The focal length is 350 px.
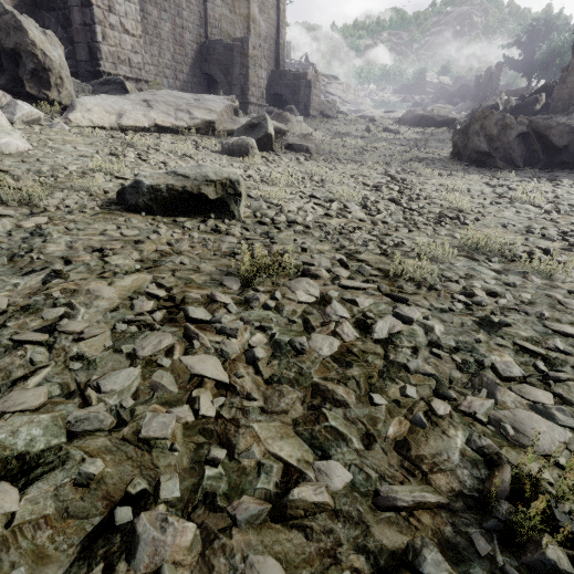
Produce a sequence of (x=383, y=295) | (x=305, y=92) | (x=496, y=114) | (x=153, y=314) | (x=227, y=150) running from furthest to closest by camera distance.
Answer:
(x=305, y=92)
(x=496, y=114)
(x=227, y=150)
(x=383, y=295)
(x=153, y=314)

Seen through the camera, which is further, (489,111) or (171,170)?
(489,111)

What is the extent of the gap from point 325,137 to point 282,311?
17.3 m

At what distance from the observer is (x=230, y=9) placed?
23131 mm

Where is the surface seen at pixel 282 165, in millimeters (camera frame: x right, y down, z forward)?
(-116, -2596, 7806)

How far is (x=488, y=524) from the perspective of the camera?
3.00 ft

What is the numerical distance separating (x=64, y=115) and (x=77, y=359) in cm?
843

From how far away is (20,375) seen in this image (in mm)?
1261

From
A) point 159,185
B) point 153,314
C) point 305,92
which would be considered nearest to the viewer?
point 153,314

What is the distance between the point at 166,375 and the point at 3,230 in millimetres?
2117

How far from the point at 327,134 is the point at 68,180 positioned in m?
18.0

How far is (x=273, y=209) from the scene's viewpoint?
4195mm

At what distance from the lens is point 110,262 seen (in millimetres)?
2273

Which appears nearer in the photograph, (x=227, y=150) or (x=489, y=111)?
(x=227, y=150)

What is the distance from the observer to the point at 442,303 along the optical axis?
2205mm

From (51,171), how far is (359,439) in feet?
15.9

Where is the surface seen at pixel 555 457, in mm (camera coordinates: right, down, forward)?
(886, 566, 1165)

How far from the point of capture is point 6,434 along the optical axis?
103cm

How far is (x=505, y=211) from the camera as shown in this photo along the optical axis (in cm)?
572

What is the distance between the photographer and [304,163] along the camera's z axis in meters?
8.49

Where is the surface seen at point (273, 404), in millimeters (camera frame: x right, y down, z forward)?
(-51, 434, 1277)

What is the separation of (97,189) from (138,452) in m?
3.70

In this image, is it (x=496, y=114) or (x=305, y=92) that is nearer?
(x=496, y=114)
